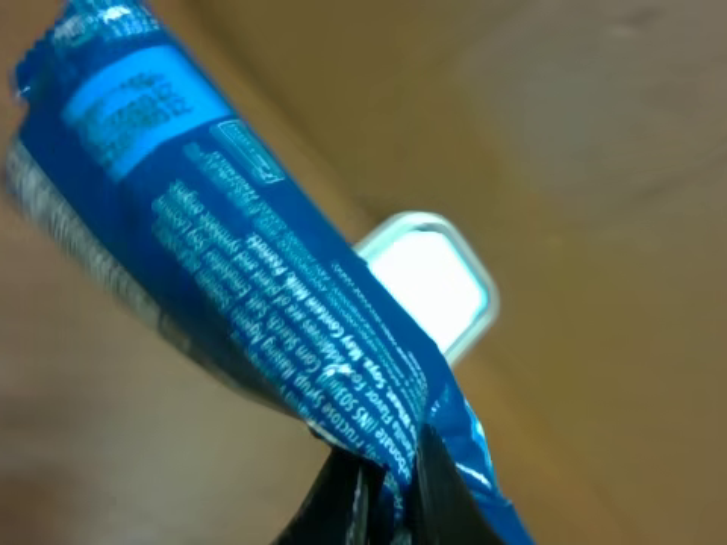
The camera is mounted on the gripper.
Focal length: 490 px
Which of these is closer to the viewer: the point at <512, 459> or the point at <79, 127>? -> point at <79, 127>
Where along the depth axis is the point at <606, 300>, counting from the camera in centimeters? Roughly is fine. -> 38
what is distance of the point at <517, 37> to the camera
(in centimeters) Roughly is fine. -> 30
If I'm looking through this camera, how far away is the point at <146, 77> in centimeters? Roughly is fine. -> 8
Need depth of the point at <589, 471> from the camera. (in centimeters) Roughly is fine. -> 49
How much distance separates the camera from the point at <538, 380> in centimeters? Roughly is fine. -> 47
